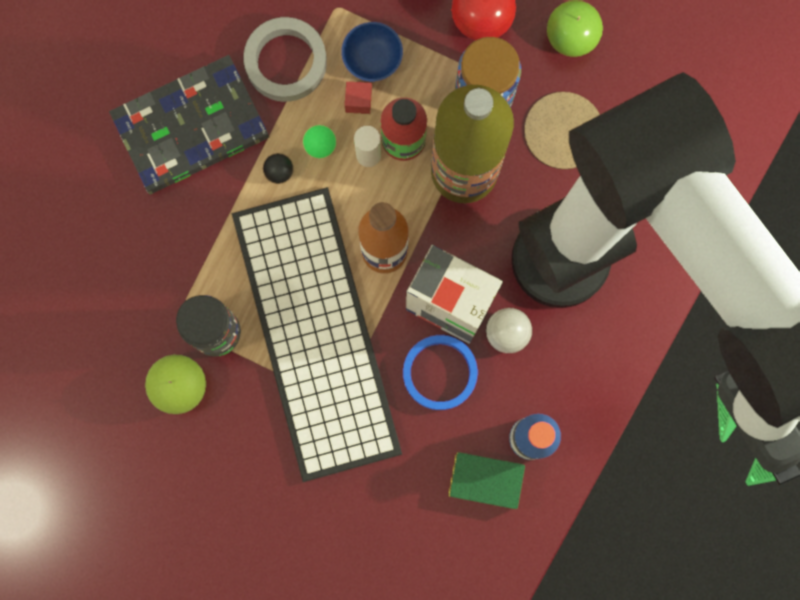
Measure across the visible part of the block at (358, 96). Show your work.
Actual span ≈ 4.0 cm
Opposite edges: (357, 113), (359, 82)
Span in pixels = √((359 - 357)² + (113 - 82)²) = 31 px
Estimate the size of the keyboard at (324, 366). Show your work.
Actual span ≈ 35.6 cm
Opposite edges: (279, 200), (352, 468)
Span in pixels = √((352 - 279)² + (468 - 200)²) = 278 px
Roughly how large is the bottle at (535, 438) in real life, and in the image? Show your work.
Actual span ≈ 5.3 cm
Opposite edges: (525, 417), (545, 457)
Span in pixels = √((545 - 525)² + (457 - 417)²) = 45 px
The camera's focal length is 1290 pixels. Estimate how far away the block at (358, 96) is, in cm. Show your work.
Depth = focal length × actual span / span in pixels = 1290 × 4.0 / 31 = 166.5 cm
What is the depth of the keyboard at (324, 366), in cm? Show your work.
Depth = focal length × actual span / span in pixels = 1290 × 35.6 / 278 = 165.2 cm
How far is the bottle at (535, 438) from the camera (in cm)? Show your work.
Depth = focal length × actual span / span in pixels = 1290 × 5.3 / 45 = 151.9 cm
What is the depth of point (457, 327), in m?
1.573
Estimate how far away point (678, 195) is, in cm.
105.9
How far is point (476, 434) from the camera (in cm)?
164.8
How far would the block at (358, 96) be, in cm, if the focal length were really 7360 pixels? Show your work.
Depth = focal length × actual span / span in pixels = 7360 × 4.0 / 31 = 949.7 cm
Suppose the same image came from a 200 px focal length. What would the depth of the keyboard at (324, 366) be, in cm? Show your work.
Depth = focal length × actual span / span in pixels = 200 × 35.6 / 278 = 25.6 cm
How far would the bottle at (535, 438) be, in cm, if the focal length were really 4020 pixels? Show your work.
Depth = focal length × actual span / span in pixels = 4020 × 5.3 / 45 = 473.5 cm
